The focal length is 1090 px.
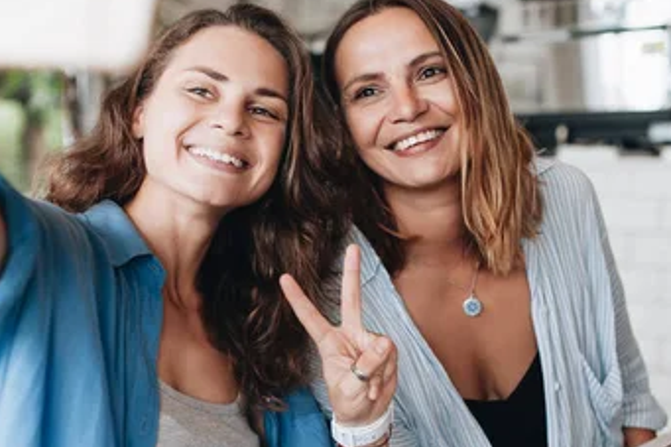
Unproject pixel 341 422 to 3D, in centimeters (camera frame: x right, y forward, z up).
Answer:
(1, 140, -26)

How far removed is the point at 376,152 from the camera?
1.79 meters

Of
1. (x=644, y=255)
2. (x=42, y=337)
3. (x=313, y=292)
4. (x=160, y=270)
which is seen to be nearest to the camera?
(x=42, y=337)

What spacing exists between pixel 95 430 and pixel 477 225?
888mm

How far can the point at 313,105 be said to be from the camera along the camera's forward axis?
1.57m

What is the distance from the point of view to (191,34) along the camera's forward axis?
1.49 m

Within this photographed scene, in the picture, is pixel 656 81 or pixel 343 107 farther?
pixel 656 81

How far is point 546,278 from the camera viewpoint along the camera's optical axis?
1849 millimetres

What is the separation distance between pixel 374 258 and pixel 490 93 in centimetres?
35

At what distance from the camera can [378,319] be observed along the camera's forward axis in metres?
1.72

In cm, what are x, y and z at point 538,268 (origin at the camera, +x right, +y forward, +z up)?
(34, 186, -8)

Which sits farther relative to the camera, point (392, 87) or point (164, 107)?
point (392, 87)

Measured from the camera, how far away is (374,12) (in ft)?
5.99

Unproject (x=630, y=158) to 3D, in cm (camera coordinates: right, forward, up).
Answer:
(100, 374, 22)

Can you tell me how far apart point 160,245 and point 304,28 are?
5.33m

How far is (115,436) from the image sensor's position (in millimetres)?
1216

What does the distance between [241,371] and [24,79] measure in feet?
14.3

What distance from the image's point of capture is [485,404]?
1752 mm

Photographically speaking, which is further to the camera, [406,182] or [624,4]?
[624,4]

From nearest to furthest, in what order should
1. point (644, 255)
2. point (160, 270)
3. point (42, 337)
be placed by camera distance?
point (42, 337) → point (160, 270) → point (644, 255)

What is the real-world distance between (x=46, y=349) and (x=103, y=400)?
9cm

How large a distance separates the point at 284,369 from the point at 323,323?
19 cm

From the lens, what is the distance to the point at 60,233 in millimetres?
1176
